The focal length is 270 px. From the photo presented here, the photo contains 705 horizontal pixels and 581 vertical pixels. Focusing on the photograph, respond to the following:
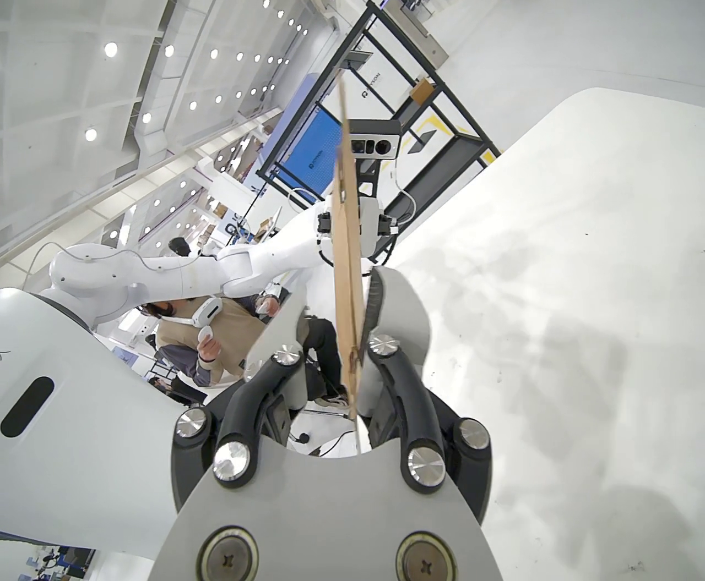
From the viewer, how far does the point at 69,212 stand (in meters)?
3.737

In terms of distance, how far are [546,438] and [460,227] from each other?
1.175ft

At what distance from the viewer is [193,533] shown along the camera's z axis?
0.049 m

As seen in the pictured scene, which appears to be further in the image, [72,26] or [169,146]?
[169,146]

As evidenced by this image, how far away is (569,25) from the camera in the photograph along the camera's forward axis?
4.606ft

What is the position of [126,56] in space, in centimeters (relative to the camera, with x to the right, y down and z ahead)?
(-286.4, -321.8, 342.4)

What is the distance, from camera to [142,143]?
470.1 centimetres

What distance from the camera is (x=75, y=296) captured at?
41.7 centimetres

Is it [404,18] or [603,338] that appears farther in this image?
[404,18]

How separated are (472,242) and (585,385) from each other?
270 millimetres

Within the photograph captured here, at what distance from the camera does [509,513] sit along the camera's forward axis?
22.1cm

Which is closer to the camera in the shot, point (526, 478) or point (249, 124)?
point (526, 478)

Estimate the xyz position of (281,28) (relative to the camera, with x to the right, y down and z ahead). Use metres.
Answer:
(-0.950, -4.784, 4.621)

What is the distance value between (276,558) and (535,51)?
2663mm

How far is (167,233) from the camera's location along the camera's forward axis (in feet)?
16.732

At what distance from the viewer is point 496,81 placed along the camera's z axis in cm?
184.6

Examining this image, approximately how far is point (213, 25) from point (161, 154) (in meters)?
2.467

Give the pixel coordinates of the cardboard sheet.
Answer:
(345, 246)
